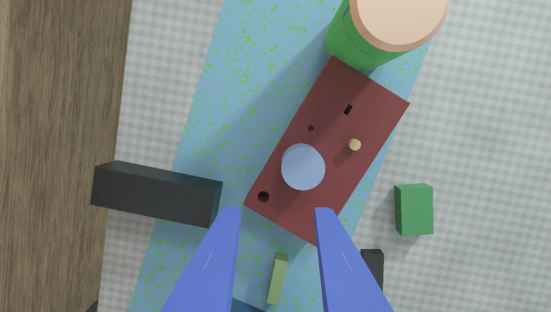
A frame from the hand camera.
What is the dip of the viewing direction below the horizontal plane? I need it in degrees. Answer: 82°
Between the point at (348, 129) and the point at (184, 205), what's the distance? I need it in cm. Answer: 17 centimetres
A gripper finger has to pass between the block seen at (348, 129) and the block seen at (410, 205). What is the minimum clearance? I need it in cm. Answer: 5 centimetres
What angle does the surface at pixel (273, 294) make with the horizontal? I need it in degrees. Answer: 0°
